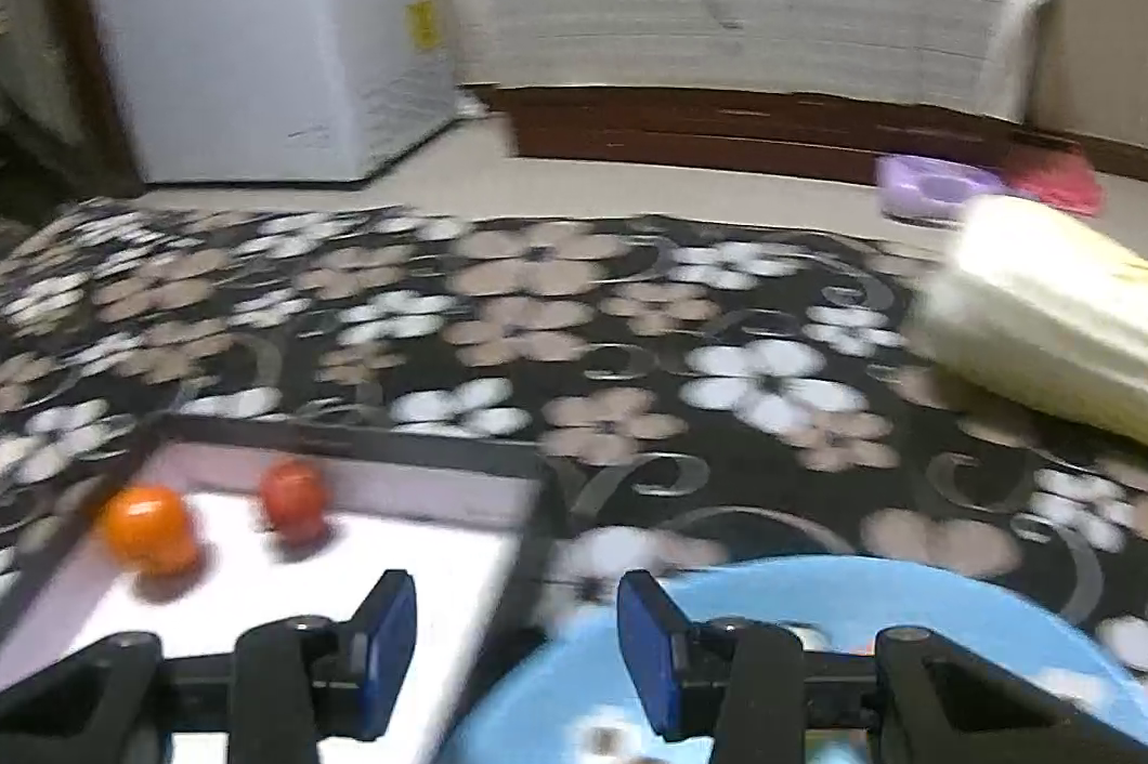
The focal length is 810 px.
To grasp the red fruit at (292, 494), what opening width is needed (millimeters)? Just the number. 28
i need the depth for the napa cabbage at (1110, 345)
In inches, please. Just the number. 10.1
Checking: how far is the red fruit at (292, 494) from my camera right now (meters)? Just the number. 0.292
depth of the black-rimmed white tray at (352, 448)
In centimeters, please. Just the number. 30.0
